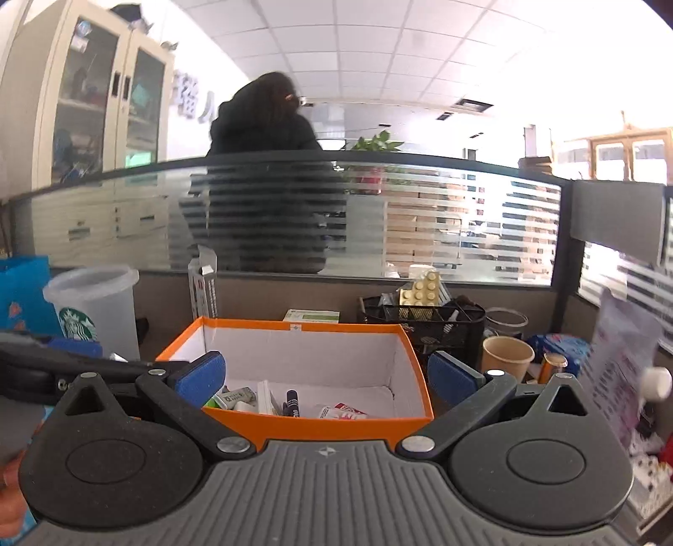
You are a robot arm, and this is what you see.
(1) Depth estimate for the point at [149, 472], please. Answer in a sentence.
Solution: The depth of the point at [149, 472] is 4.3 cm.
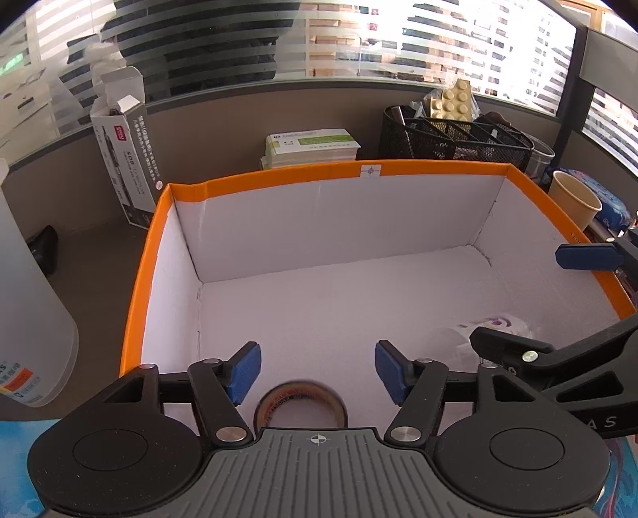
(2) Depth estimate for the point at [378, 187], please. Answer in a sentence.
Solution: The depth of the point at [378, 187] is 21.2 cm.
